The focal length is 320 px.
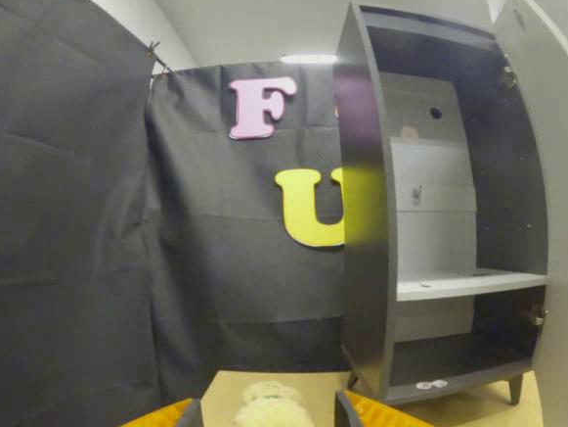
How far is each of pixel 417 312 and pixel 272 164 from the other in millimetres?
830

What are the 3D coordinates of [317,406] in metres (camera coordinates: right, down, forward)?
(0.091, 0.528, 0.623)

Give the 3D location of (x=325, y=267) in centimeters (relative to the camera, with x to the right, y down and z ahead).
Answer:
(15.0, 22.1, 110.7)

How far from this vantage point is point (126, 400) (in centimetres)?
77.0

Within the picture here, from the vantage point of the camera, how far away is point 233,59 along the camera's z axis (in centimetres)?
315.0

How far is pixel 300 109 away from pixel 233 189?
21.22 inches

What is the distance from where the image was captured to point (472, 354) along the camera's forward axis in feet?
1.907

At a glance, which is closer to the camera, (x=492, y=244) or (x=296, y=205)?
(x=492, y=244)

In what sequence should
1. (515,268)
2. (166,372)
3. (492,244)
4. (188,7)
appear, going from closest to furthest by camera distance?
(515,268) → (492,244) → (166,372) → (188,7)

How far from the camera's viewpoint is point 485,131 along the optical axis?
716 mm

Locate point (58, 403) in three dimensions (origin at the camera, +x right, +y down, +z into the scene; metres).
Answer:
(-0.596, 0.568, 0.519)

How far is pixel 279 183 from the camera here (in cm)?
121.4

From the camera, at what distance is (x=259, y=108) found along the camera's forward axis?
135.9 cm

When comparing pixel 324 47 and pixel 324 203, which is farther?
pixel 324 47

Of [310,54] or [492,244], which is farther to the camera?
[310,54]

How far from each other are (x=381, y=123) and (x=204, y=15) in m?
2.824

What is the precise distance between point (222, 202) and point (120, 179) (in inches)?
15.77

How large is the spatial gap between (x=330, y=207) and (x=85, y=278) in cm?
91.6

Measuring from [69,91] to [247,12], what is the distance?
233.6cm

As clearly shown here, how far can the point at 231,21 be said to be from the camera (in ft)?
8.111

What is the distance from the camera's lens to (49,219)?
2.225 feet

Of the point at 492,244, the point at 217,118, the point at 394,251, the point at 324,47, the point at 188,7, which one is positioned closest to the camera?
the point at 394,251

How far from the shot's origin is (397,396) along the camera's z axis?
17.57 inches
